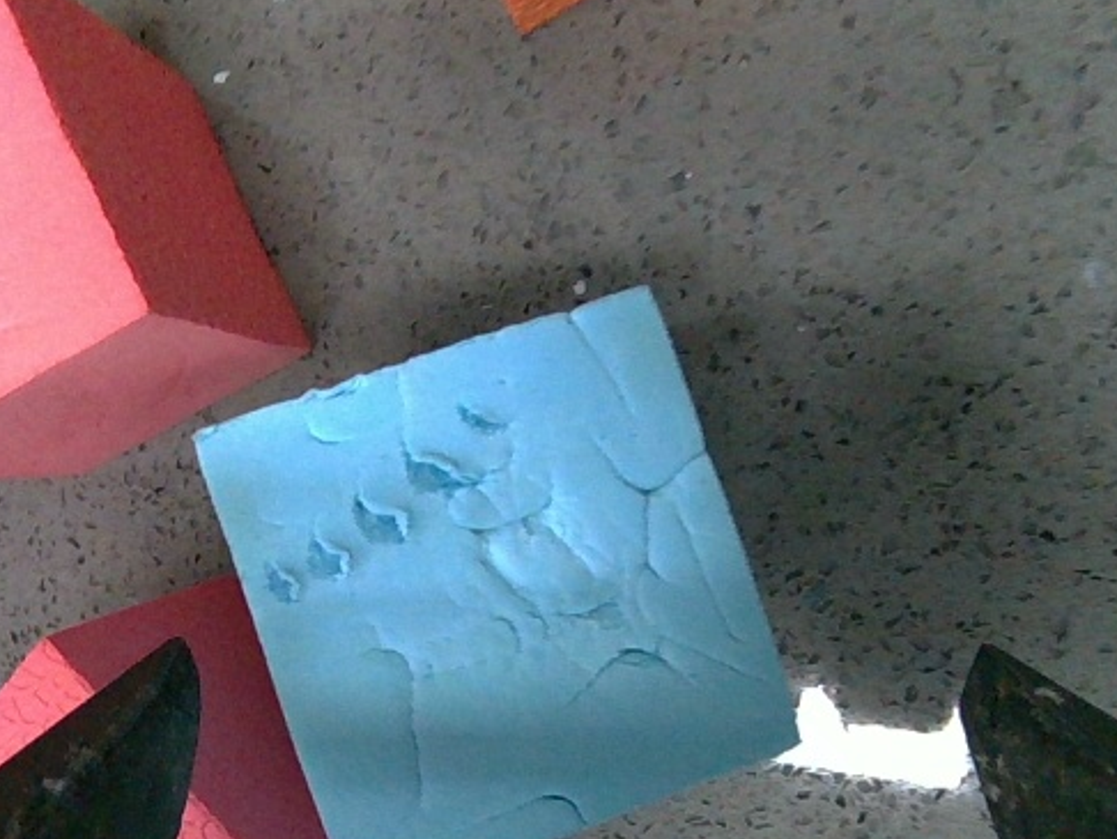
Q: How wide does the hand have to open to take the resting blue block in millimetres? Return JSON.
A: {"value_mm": 56}
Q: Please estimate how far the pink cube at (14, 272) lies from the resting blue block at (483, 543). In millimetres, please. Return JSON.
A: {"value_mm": 75}
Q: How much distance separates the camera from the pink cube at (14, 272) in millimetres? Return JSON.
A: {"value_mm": 123}
